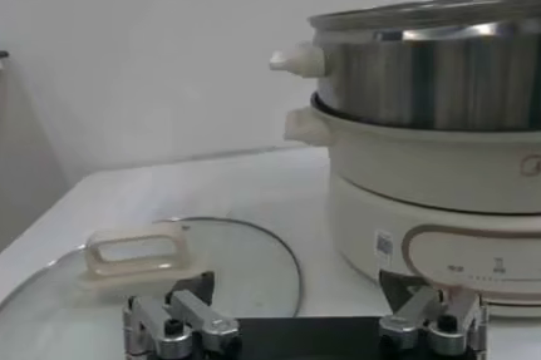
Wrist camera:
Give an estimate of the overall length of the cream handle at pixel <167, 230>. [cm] About 8.9 cm, I think.
